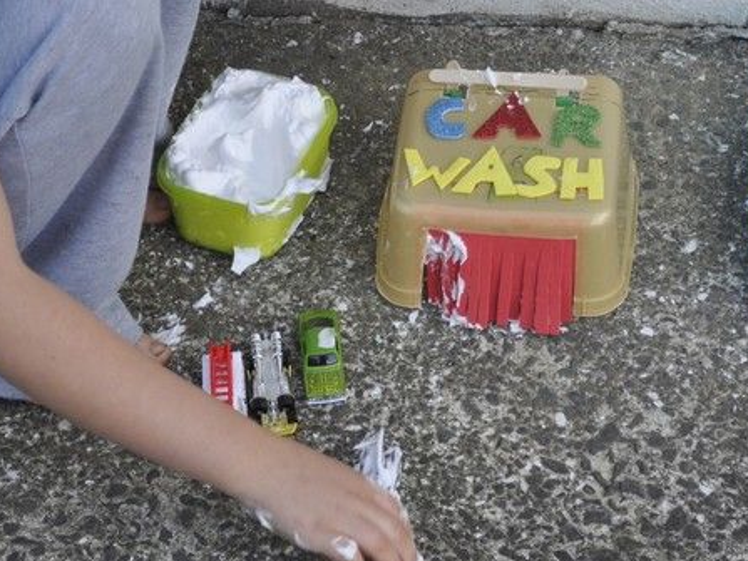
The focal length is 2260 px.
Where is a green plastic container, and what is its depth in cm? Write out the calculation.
Location: (238, 216)
Endpoints: (181, 235), (327, 158)
Size in the image = √((327 − 181)² + (235 − 158)²) = 165 px
True size ≈ 11.8 cm
Distance = focal length × true size ÷ size in the image = 2260 × 11.8 ÷ 165 = 161.6 cm
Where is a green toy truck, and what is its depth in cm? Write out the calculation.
Location: (322, 357)
Endpoints: (317, 310), (327, 404)
Size in the image = √((327 − 317)² + (404 − 310)²) = 95 px
True size ≈ 6.5 cm
Distance = focal length × true size ÷ size in the image = 2260 × 6.5 ÷ 95 = 154.6 cm
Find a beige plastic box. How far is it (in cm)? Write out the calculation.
Location: (511, 200)
Endpoints: (414, 307), (591, 76)
Size in the image = √((591 − 414)² + (307 − 76)²) = 291 px
True size ≈ 20.5 cm
Distance = focal length × true size ÷ size in the image = 2260 × 20.5 ÷ 291 = 159.2 cm
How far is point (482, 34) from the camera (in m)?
1.844
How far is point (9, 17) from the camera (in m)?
1.370
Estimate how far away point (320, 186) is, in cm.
167.3
